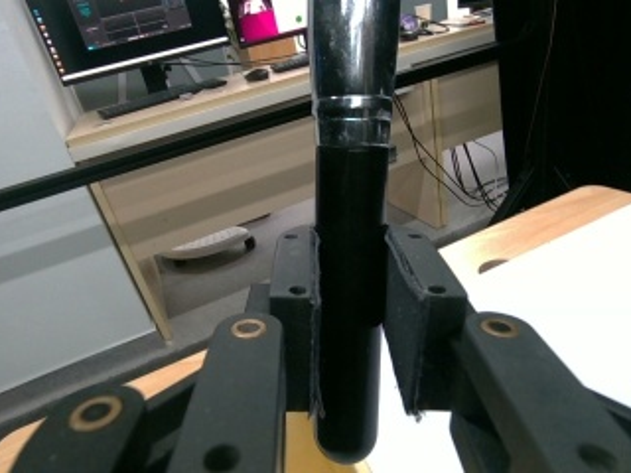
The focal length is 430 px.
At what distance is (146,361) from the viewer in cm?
142.4

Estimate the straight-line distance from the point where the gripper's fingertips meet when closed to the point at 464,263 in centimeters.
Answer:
43.6

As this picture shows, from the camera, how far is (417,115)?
5.279 feet

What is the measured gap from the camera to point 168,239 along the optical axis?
1.420 meters

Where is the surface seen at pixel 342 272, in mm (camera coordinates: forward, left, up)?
(98, -6, -8)

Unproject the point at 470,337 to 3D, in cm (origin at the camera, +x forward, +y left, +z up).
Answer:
(6.9, -2.5, -1.6)

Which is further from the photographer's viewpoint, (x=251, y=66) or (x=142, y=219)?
(x=251, y=66)

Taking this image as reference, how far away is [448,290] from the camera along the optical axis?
0.077m

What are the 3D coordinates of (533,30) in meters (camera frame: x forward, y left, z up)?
(1.285, -0.653, 0.619)

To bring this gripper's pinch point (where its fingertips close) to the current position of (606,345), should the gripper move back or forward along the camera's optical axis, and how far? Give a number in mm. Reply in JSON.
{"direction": "forward", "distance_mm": 230}

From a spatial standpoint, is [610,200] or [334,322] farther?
[610,200]

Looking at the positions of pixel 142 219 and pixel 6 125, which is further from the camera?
pixel 142 219

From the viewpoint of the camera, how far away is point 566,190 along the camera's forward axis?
146.7cm

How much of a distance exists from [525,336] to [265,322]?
0.042m

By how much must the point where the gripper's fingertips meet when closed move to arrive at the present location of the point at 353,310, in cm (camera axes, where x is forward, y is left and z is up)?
(-1.5, -0.1, -1.1)

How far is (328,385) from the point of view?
0.108 metres

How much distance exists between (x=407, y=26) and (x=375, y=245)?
1.882 m

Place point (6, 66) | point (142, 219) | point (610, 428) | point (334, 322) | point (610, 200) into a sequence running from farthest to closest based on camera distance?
1. point (142, 219)
2. point (6, 66)
3. point (610, 200)
4. point (334, 322)
5. point (610, 428)

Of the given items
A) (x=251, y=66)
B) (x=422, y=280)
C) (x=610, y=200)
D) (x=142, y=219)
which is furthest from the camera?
(x=251, y=66)

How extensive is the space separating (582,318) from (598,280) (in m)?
0.062

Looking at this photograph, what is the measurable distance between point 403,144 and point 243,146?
62.0 cm

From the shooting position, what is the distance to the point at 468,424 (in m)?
0.071

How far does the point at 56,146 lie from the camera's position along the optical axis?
1158 mm

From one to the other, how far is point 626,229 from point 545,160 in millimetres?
1066

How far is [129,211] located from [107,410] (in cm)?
139.8

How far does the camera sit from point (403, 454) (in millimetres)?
295

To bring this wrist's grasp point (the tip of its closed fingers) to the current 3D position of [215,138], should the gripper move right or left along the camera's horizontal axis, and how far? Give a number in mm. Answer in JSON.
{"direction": "left", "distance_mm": 247}
